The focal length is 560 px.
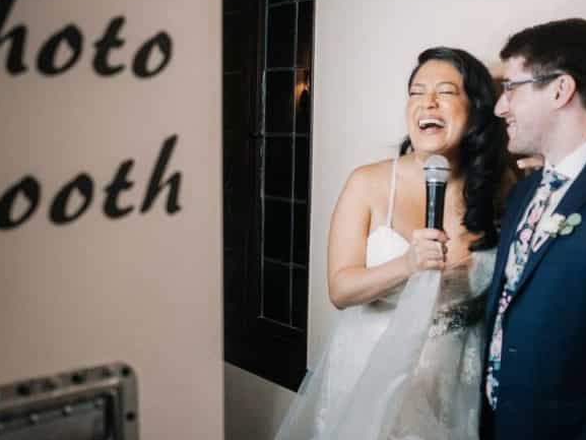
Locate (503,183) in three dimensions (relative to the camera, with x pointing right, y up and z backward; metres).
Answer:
(0.86, 0.15, -2.21)

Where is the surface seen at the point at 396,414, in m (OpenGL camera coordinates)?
(0.33, -0.61, -1.71)

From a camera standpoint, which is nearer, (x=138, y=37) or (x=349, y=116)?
(x=138, y=37)

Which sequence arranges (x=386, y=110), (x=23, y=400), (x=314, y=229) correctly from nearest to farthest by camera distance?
(x=23, y=400), (x=386, y=110), (x=314, y=229)

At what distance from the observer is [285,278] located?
11.6ft

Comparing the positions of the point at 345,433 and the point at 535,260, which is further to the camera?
the point at 345,433

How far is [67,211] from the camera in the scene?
0.74m

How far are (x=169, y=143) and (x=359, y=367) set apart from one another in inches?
57.8

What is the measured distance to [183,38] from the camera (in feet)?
2.66

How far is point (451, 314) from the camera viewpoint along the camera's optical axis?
1.96 m

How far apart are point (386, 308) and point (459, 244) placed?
1.22ft

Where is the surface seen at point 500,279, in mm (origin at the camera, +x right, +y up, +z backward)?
(636, -184, -1646)

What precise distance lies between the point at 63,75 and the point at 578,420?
1420 mm

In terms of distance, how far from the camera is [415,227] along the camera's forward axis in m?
2.11

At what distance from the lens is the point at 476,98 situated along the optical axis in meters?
2.07

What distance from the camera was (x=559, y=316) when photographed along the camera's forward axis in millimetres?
1380

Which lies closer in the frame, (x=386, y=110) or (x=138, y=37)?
(x=138, y=37)

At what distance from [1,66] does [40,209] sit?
0.17 meters

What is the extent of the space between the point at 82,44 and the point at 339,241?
4.83 feet

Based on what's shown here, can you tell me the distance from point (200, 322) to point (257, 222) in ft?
9.18

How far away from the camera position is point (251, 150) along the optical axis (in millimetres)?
3588

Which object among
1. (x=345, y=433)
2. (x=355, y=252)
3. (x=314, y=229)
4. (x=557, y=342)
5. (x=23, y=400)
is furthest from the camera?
(x=314, y=229)

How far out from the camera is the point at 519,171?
2.23m
